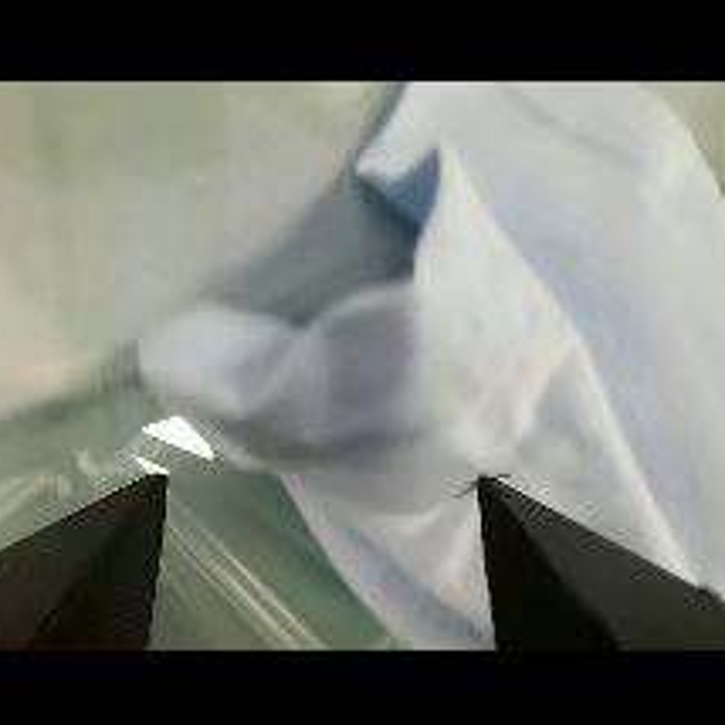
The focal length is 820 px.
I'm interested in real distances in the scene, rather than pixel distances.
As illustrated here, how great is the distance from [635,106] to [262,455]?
0.539 ft

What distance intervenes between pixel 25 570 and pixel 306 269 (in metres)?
0.128

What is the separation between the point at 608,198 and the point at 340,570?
0.496 feet

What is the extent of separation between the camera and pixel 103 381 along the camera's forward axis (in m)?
0.173

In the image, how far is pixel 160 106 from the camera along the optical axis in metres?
0.160

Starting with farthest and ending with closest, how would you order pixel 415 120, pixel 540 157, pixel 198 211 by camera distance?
pixel 540 157, pixel 415 120, pixel 198 211

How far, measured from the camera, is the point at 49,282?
15.7cm

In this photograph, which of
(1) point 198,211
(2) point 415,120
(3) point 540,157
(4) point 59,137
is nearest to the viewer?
(4) point 59,137

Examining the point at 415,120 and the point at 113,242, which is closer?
the point at 113,242

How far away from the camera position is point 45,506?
17.4cm

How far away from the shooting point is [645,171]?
0.283m

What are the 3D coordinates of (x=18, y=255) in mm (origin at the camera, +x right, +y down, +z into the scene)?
(-65, -20, 152)

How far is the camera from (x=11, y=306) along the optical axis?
0.154 m

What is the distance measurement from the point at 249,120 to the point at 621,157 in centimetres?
14.7

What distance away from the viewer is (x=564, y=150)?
0.827 feet

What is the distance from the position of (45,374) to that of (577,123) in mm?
173

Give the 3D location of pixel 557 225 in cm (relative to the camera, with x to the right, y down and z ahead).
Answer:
(6.2, -4.4, 26.3)

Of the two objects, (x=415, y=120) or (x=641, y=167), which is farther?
(x=641, y=167)

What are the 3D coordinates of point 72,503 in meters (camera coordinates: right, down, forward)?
(-0.065, 0.031, 0.179)

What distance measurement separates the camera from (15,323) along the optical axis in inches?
6.13

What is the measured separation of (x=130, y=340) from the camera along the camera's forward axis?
0.572 ft

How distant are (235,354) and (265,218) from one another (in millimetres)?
33
